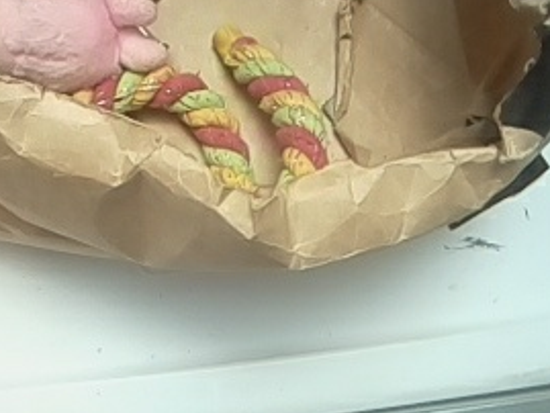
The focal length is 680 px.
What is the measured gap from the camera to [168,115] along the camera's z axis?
0.941 ft

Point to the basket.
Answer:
(144, 185)

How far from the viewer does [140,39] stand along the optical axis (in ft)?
0.903

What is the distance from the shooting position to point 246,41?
293 mm

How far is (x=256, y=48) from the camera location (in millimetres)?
290

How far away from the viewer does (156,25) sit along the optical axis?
0.299 metres

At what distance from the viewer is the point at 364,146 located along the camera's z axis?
30.9 cm

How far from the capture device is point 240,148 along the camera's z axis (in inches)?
11.07
